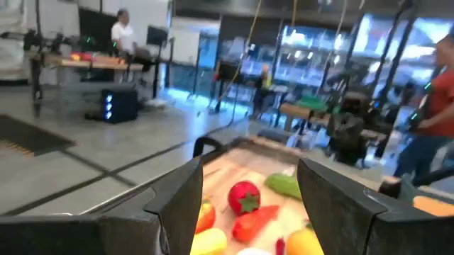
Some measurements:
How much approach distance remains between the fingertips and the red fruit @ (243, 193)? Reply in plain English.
For the fingertips to be even with the red fruit @ (243, 193), the arm must advance 10.9 in.

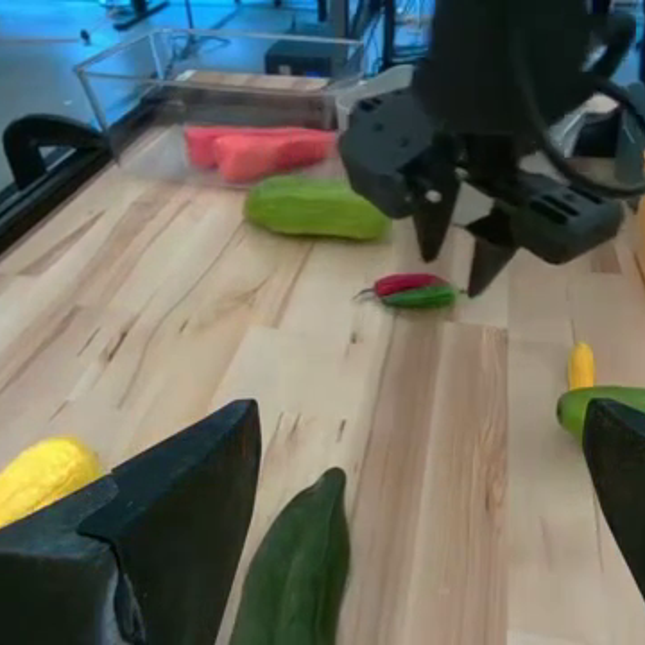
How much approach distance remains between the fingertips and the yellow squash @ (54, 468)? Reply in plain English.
For the fingertips to be even with the yellow squash @ (54, 468), the arm must advance 5.2 in.

